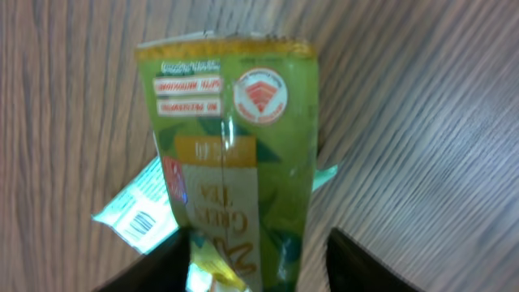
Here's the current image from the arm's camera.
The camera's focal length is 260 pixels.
jaw tip to the packet located at x=231, y=85 distance (inches): 2.2
